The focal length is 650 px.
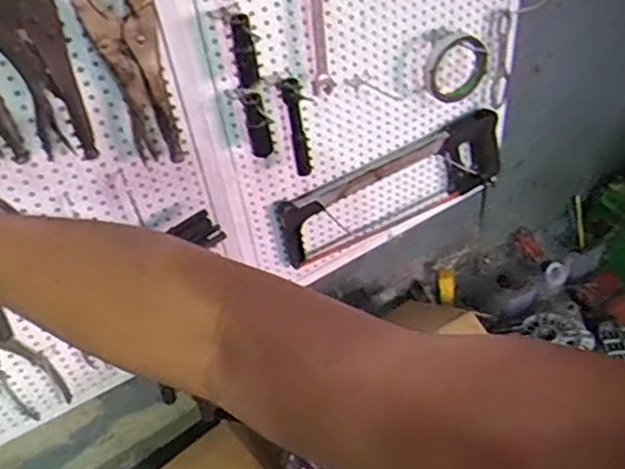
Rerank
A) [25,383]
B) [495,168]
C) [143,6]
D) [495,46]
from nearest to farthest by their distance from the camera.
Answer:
[143,6] < [25,383] < [495,46] < [495,168]

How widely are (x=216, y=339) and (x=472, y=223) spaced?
0.958 meters

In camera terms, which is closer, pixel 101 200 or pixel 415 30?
pixel 101 200

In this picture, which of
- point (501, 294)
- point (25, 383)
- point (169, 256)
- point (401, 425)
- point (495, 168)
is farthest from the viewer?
point (501, 294)

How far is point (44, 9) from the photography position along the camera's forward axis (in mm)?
557

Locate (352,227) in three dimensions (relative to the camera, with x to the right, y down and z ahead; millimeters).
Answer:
(63, -11, 1040)

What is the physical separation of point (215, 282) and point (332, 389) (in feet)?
0.393

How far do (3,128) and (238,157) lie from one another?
291 mm

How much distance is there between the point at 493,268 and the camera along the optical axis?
4.486ft

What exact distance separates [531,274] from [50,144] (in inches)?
40.04

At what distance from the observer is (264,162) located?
861 mm

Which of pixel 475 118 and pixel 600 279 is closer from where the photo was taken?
pixel 475 118

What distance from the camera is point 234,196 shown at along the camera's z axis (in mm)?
874

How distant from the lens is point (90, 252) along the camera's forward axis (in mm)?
418

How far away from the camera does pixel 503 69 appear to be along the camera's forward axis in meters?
1.000

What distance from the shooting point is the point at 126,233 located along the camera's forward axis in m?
0.434

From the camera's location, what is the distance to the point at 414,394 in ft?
1.002

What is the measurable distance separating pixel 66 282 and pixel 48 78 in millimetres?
262

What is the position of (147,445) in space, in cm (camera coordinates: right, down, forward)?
(-29.3, 37.4, 115.2)

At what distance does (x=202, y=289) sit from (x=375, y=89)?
1.797 feet

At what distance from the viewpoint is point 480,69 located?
0.975 m

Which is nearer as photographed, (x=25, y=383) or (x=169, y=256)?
(x=169, y=256)

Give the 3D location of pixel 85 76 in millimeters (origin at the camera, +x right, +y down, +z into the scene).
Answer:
(-231, -161, 662)
